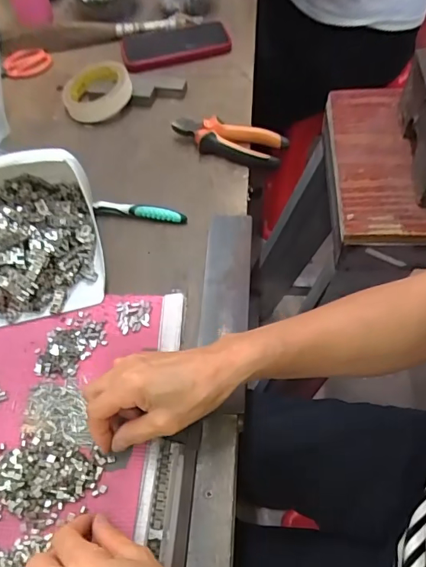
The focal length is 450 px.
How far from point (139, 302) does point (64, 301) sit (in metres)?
0.080

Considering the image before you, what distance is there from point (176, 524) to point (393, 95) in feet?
2.233

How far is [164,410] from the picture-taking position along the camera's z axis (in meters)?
0.329

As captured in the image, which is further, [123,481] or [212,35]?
[212,35]

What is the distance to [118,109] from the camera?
692 millimetres

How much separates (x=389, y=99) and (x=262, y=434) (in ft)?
1.758

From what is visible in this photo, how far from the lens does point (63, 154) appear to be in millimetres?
505

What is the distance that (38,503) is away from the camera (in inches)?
13.25

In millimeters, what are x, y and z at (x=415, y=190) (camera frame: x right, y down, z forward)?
(253, -107, 620)

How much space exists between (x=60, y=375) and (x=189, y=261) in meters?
0.192

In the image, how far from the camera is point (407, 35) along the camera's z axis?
1.131 m

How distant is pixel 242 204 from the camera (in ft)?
1.864

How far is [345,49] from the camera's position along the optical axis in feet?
3.655

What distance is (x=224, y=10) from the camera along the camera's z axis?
86.4cm

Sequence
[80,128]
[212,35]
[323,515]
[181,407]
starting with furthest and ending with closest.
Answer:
[212,35] > [80,128] > [323,515] > [181,407]

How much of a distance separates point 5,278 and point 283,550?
453 mm

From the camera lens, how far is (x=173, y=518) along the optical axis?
1.077 ft

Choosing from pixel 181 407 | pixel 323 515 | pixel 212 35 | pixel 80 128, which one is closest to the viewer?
pixel 181 407

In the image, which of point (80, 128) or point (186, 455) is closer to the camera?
point (186, 455)

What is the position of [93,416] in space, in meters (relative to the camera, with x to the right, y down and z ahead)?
(-0.095, 0.107, 0.337)

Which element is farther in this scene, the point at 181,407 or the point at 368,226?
the point at 368,226

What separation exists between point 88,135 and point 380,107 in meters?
0.428

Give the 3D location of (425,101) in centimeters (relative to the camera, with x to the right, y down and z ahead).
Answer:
(25.4, -20.9, 61.9)
